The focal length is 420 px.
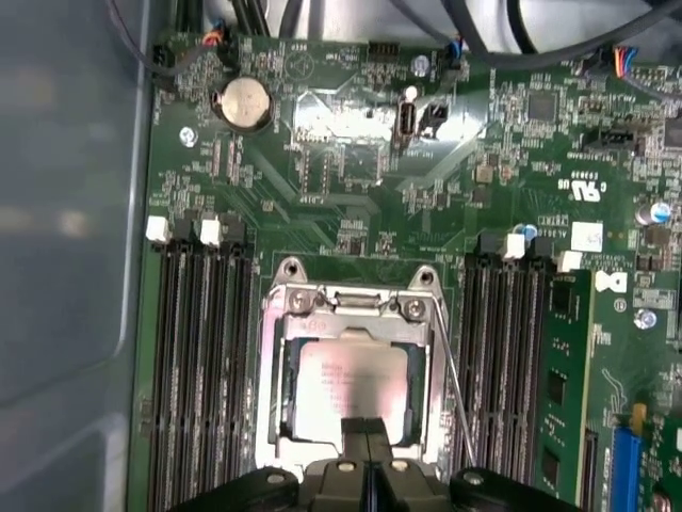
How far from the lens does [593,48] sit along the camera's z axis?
16.6cm

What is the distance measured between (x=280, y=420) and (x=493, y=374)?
0.09m

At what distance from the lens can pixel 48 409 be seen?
0.13 m

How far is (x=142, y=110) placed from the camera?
170 millimetres

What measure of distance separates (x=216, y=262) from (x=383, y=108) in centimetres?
9.3

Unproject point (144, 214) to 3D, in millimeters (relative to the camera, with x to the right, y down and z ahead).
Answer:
(-81, -19, 176)

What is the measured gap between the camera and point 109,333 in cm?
15.9

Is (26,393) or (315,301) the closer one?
(26,393)

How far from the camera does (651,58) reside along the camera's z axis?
186 mm

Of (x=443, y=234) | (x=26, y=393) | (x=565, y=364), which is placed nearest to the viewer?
(x=26, y=393)

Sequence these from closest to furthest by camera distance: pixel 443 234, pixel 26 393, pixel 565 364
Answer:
pixel 26 393 < pixel 565 364 < pixel 443 234

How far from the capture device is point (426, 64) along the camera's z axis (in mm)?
173

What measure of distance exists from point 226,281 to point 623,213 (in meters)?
0.17

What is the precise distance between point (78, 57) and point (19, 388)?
3.95 inches

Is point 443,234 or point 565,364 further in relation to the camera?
point 443,234

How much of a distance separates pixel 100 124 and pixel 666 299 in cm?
23.1

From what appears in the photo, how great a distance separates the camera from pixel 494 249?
157mm

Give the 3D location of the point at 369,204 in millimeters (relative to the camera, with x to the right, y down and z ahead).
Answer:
(13, -23, 175)

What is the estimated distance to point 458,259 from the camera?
0.17 m

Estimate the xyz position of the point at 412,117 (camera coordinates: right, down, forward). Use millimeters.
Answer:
(29, -55, 164)

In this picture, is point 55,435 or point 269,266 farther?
point 269,266

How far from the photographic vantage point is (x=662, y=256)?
17.5 cm

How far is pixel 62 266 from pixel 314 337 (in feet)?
0.30
